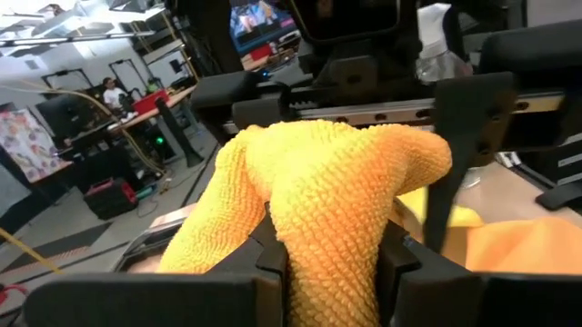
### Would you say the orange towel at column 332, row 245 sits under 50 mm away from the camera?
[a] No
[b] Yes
a

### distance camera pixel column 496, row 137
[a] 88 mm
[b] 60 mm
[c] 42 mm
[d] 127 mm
d

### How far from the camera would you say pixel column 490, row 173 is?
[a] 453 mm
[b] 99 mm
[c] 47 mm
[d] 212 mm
a

